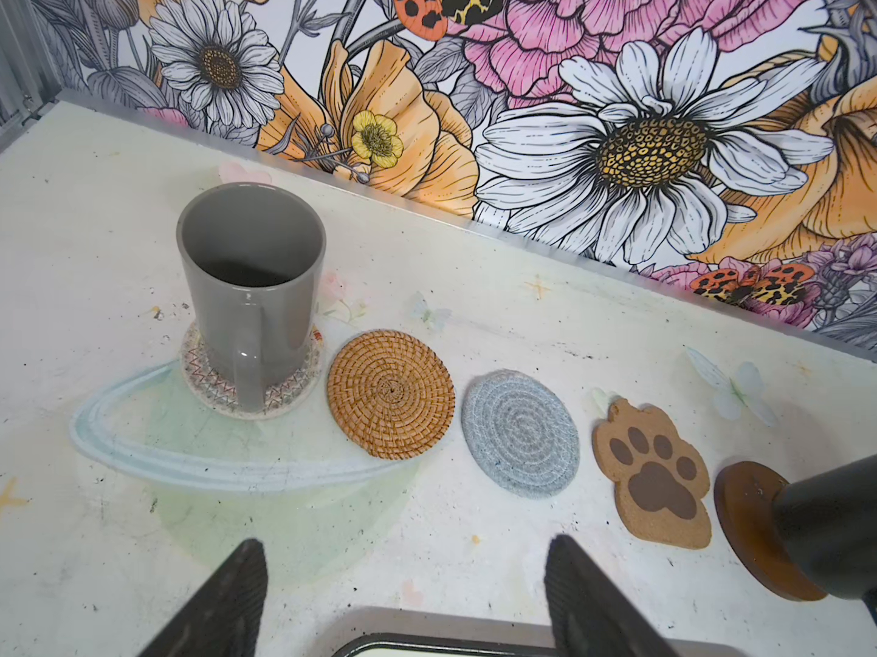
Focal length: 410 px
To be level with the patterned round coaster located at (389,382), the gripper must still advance 229 millimeters.
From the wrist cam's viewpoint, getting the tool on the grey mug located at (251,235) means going up.
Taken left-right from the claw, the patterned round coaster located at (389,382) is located 13 millimeters left.
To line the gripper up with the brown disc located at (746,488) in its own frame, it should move 319 millimeters right and 208 millimeters down.
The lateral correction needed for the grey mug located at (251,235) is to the left.
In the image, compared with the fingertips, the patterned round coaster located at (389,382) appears higher.
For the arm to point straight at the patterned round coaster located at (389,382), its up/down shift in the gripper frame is 104 millimeters down.
